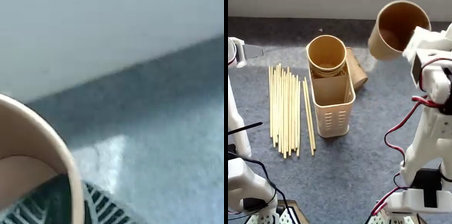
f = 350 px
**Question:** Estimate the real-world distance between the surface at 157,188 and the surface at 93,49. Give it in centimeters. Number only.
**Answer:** 19.8

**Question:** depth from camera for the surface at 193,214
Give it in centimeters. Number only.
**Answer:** 39.3

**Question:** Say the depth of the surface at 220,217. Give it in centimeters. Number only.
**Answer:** 38.4

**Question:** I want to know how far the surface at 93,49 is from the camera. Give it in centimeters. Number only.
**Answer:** 46.7

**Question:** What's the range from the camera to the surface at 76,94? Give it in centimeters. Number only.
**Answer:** 52.4

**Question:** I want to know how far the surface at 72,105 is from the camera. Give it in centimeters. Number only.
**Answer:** 53.1

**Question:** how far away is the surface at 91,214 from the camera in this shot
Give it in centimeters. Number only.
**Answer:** 10.8

